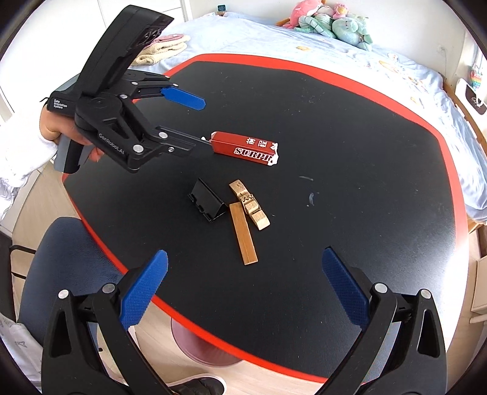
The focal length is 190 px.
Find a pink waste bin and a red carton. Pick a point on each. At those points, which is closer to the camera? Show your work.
Pink waste bin: at (201, 346), depth ~ 35.5 cm
Red carton: at (245, 148), depth ~ 20.4 cm
Compare the depths: 20.4 < 35.5
Closer to the camera: red carton
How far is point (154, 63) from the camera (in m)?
0.57
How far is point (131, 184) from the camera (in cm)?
20.9
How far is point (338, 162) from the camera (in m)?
0.20
